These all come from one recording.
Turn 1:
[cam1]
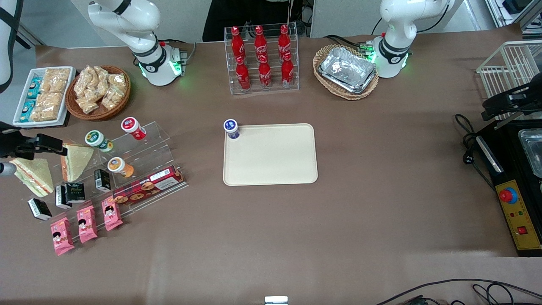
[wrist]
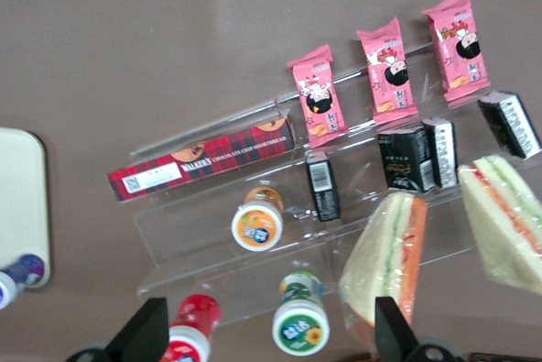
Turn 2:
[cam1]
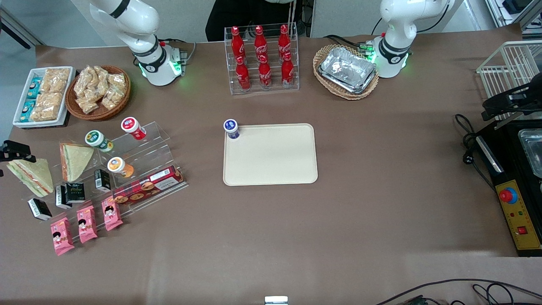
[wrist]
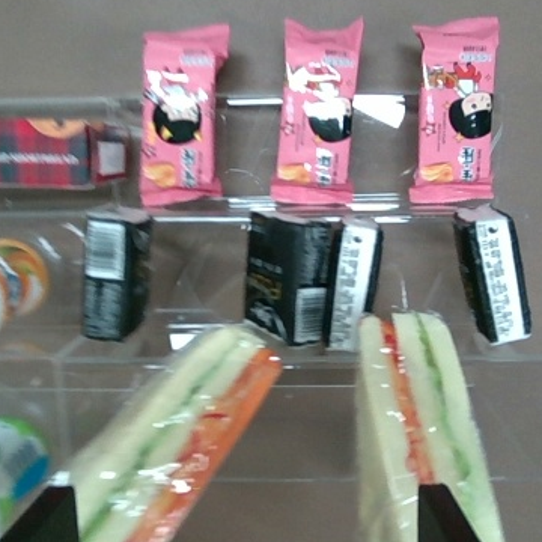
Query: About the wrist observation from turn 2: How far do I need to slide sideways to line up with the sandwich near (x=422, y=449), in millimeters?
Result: right by 73
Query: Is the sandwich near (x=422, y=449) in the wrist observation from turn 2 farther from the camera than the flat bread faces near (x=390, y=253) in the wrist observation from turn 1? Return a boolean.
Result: false
